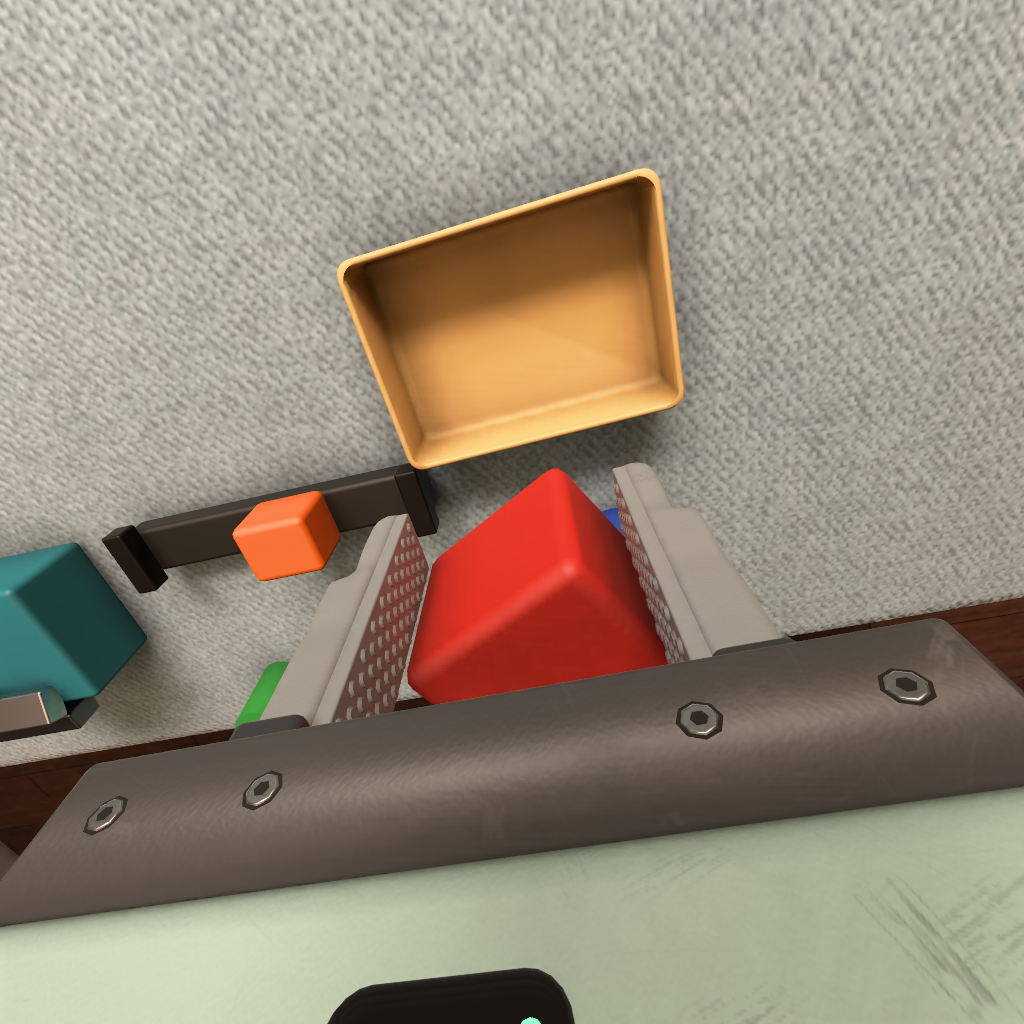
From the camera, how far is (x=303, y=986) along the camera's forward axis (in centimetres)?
4.3

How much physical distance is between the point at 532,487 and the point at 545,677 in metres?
0.05

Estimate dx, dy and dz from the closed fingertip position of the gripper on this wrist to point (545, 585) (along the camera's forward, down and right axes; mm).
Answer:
(-49, 12, 5)

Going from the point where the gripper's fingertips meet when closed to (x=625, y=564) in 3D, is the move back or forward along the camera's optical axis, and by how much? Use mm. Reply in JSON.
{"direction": "back", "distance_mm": 22}

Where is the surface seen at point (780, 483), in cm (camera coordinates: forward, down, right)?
(40.6, -2.2, 20.7)

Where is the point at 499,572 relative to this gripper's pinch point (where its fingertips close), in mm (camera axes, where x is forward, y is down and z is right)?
(-34, 11, -4)

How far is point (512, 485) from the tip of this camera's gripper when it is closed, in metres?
0.26

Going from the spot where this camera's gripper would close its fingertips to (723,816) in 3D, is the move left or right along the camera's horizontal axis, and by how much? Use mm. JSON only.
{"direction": "right", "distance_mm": 18}

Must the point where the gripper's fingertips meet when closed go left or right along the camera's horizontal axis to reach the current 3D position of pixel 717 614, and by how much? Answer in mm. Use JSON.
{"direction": "right", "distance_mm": 32}

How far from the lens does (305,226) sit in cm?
32.5

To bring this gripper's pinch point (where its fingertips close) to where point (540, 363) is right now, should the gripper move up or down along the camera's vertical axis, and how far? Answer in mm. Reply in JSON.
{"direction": "up", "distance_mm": 104}

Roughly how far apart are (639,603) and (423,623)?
52 mm

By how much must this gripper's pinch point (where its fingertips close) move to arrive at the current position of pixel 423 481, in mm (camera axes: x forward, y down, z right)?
(223, -24, -64)

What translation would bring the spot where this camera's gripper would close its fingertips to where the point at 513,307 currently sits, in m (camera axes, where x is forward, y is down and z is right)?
(0.190, -0.135, 0.000)

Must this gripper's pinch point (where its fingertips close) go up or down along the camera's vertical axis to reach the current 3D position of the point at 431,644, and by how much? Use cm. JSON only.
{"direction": "down", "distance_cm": 2.7}

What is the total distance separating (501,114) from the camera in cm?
29.7

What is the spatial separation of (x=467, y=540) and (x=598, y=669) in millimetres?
53

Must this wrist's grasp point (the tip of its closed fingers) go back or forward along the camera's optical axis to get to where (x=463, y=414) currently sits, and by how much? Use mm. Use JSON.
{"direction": "forward", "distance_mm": 225}

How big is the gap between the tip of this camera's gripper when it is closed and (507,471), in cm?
25.3

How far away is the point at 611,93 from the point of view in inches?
11.52
